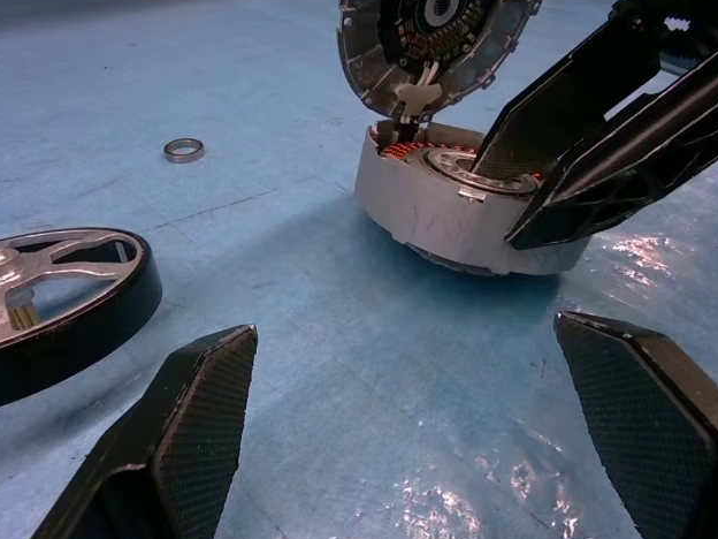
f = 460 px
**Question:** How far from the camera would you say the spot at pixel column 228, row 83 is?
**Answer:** about 12.4 inches

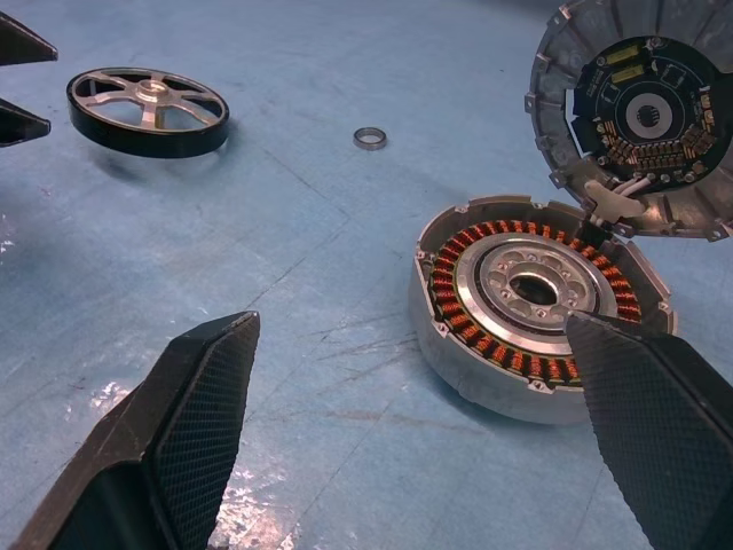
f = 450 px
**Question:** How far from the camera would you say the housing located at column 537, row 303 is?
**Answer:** about 7.0 inches

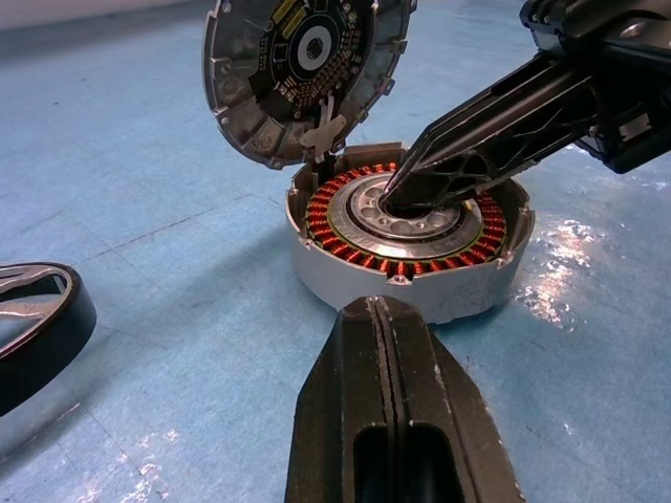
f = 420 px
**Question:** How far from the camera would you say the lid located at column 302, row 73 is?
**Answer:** about 6.1 inches

